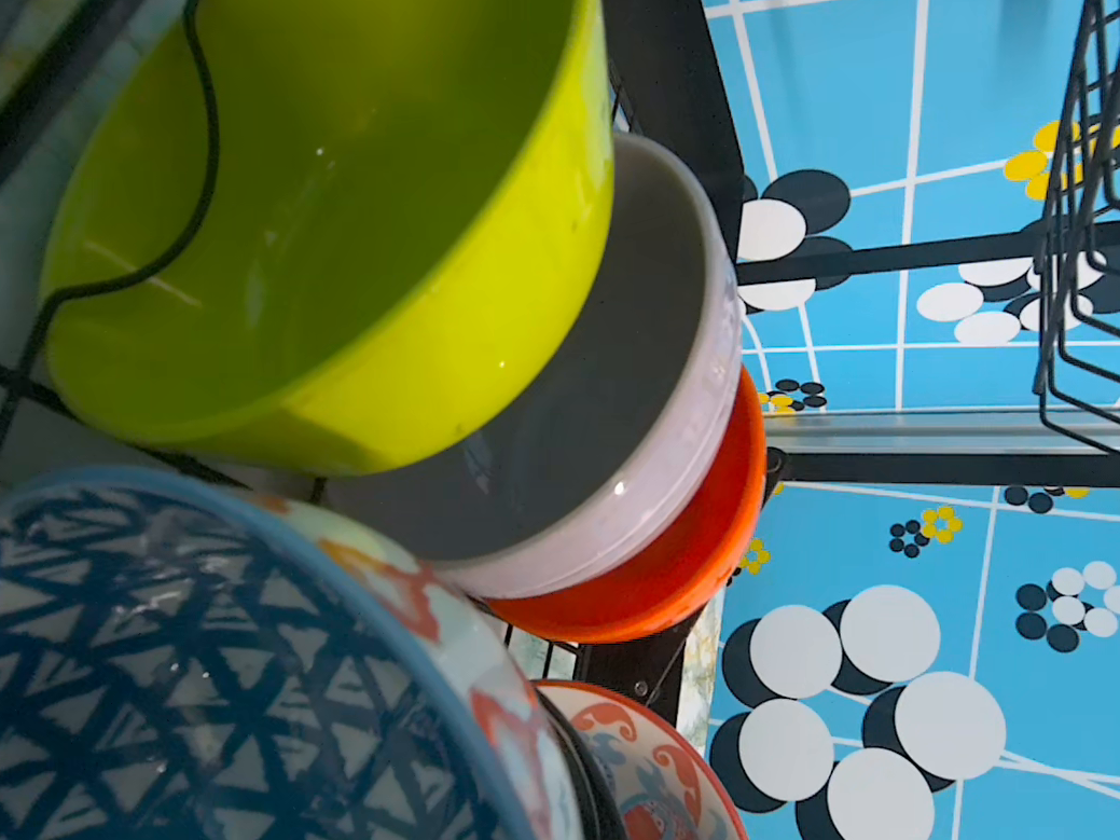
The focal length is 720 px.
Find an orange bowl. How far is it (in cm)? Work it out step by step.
Position in the image: (657, 591)
Edge pixels: (558, 640), (765, 449)
Apparent size = √((765 - 558)² + (640 - 449)²) = 282 px
Real size ≈ 8.2 cm
Depth = focal length · real size / apparent size = 720 · 8.2 / 282 = 20.9 cm
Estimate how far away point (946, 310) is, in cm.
50.6
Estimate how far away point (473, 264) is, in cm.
9.8
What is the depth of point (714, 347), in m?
0.152
